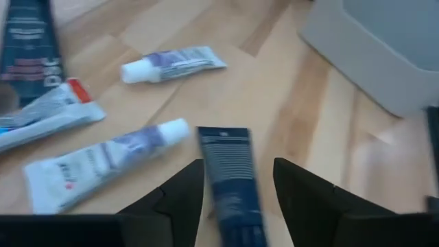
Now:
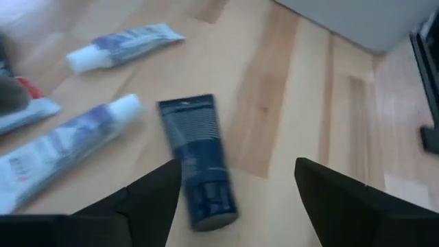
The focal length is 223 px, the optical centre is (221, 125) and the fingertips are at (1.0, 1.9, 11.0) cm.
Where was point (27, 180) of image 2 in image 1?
[72, 189]
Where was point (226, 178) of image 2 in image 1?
[260, 222]
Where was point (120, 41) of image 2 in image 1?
[172, 61]
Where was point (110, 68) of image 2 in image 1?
[156, 83]
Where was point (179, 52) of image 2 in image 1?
[220, 79]
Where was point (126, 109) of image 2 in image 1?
[175, 134]
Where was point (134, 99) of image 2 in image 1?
[183, 125]
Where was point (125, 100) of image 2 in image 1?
[174, 124]
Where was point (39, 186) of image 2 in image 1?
[83, 196]
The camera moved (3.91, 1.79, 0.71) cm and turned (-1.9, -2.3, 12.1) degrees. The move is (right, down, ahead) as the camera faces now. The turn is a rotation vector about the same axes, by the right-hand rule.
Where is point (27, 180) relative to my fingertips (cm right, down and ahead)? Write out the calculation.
In image 1: (72, 189)
Lens distortion: small
Without the rotation = (72, 189) rotated by (1.9, 2.3, -12.1) degrees = (101, 207)
Parallax in x = 101 - 27 = 74 px
Pixels from centre = 101 - 221 = -120 px
Depth = (focal length * move right - pixels from centre * move ahead) / parallax = (223 * 3.91 - (-120) * 0.71) / 74 = (871.93 - (-85.2)) / 74 = 957.13 / 74 = 12.9 cm
Right of the camera = (x - centre x) * depth / focal length = (27 - 221) * 12.9 / 223 = -11.2 cm
Down from the camera = (y - centre y) * depth / focal length = (180 - 125) * 12.9 / 223 = 3.2 cm
Offset = (right, down, depth) - fingertips = (-11.2, 3.2, 12.9) - (1.0, 1.9, 11.0) = (-12.2, 1.3, 1.9) cm
Would the fingertips close on that exact spot? no
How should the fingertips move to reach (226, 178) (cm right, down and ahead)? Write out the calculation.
In image 1: (260, 222)
Lens distortion: small
Without the rotation = (260, 222) rotated by (1.9, 2.3, -12.1) degrees = (287, 203)
Parallax in x = 287 - 226 = 61 px
Pixels from centre = 287 - 221 = 66 px
Depth = (focal length * move right - pixels from centre * move ahead) / parallax = (223 * 3.91 - 66 * 0.71) / 61 = (871.93 - 46.86) / 61 = 825.07 / 61 = 13.5 cm
Right of the camera = (x - centre x) * depth / focal length = (226 - 221) * 13.5 / 223 = 0.3 cm
Down from the camera = (y - centre y) * depth / focal length = (178 - 125) * 13.5 / 223 = 3.2 cm
Offset = (right, down, depth) - fingertips = (0.3, 3.2, 13.5) - (1.0, 1.9, 11.0) = (-0.7, 1.3, 2.5) cm
Would the fingertips close on that exact spot? no
